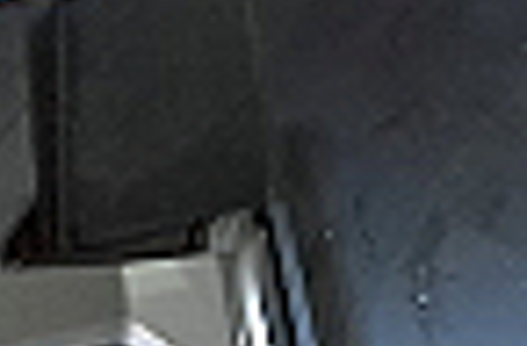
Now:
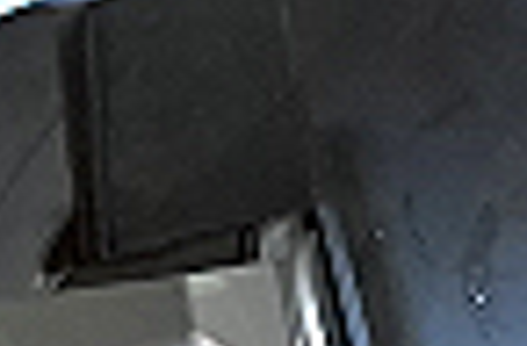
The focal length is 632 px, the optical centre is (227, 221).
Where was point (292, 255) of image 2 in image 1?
[238, 249]
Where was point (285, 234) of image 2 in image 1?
[234, 228]
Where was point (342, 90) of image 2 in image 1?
[301, 91]
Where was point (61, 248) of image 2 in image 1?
[18, 241]
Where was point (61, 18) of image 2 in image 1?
[32, 10]
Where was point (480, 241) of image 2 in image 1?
[426, 243]
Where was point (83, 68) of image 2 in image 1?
[51, 61]
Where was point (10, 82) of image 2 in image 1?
out of view
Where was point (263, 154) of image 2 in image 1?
[224, 152]
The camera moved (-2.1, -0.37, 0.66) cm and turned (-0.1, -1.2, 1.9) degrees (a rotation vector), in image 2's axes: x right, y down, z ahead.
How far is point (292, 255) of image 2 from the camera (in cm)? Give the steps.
Same point in image 1: (238, 249)
Lens distortion: small
Without the rotation = (238, 249) rotated by (0.1, 1.2, -1.9) degrees = (252, 247)
Shift in x = 252 - 292 = -40 px
Pixels from centre = 252 - 227 = 25 px
Depth = (focal length * move right - pixels from centre * move ahead) / shift = (632 * (-2.1) - 25 * 0.66) / (-40) = (-1327.2 - 16.5) / (-40) = -1343.7 / (-40) = 33.6 cm
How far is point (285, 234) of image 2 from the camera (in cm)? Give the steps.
Same point in image 1: (234, 228)
Lens distortion: small
Without the rotation = (234, 228) rotated by (0.1, 1.2, -1.9) degrees = (247, 226)
Shift in x = 247 - 285 = -38 px
Pixels from centre = 247 - 227 = 20 px
Depth = (focal length * move right - pixels from centre * move ahead) / shift = (632 * (-2.1) - 20 * 0.66) / (-38) = (-1327.2 - 13.2) / (-38) = -1340.4 / (-38) = 35.3 cm
